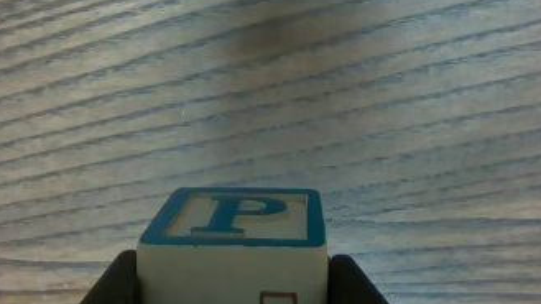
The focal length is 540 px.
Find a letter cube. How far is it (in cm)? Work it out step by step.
Pixel: (232, 260)
Edges: (140, 285), (326, 285)
Apparent size = 326 - 140 = 186 px
Actual size ≈ 2.8 cm
Distance from the camera = focal length · actual size / apparent size = 540 · 2.8 / 186 = 8.1 cm
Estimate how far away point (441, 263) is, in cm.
17.4
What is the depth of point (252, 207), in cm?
9.6
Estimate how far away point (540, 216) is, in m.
0.168
